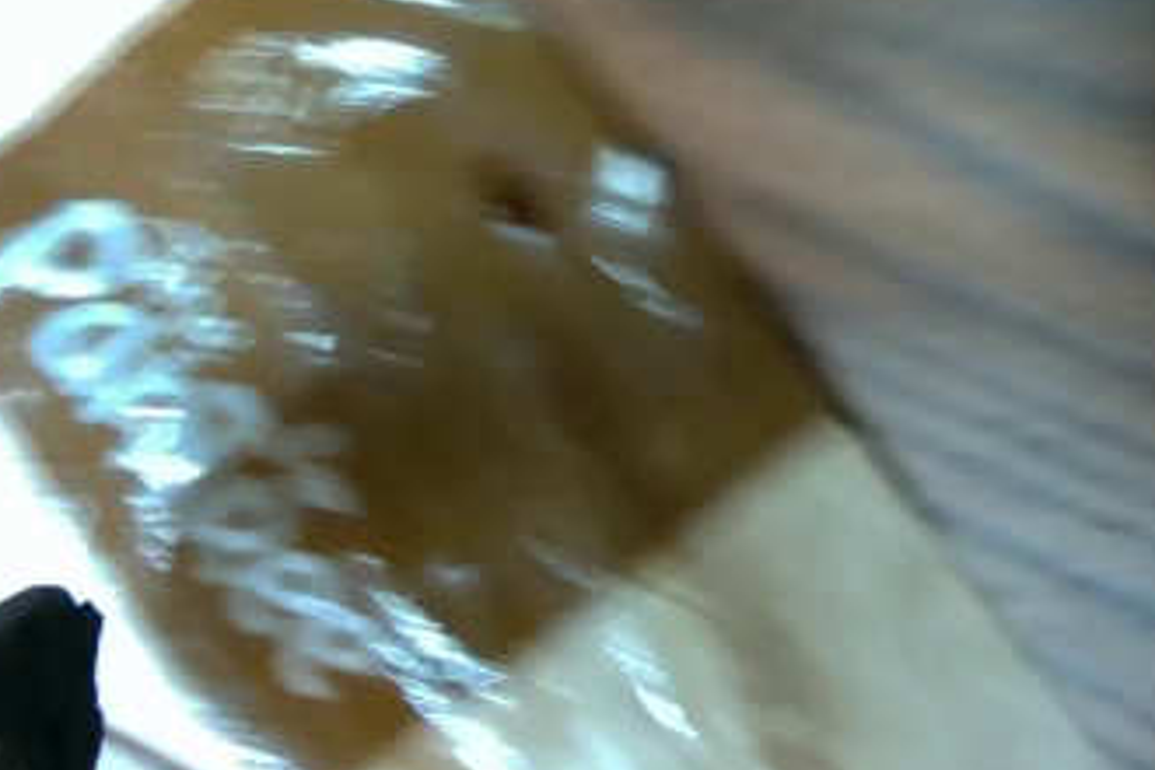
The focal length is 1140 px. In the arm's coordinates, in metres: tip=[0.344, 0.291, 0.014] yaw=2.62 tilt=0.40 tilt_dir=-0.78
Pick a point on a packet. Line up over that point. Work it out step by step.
Packet: pixel (225, 313)
Spot straight below the gripper: (769, 529)
Error right in the image ≈ -0.059 m
Error up in the image ≈ 0.017 m
Image right, in the arm's axes = (cos(yaw), sin(yaw)) = (cos(2.62), sin(2.62)) = (-0.867, 0.498)
Image up, in the arm's axes = (-sin(yaw), cos(yaw)) = (-0.498, -0.867)
Move = error right * image right + error up * image up = -0.059 * (-0.867, 0.498) + 0.017 * (-0.498, -0.867) = (0.043, -0.044) m
New position = tip + move = (0.344, 0.291) + (0.043, -0.044) = (0.387, 0.247) m
Distance to move = sqrt(0.043^2 + (-0.044)^2) = 0.062 m
Lined up before moving (within 0.02 m)? 0.062 >= 0.02, so no
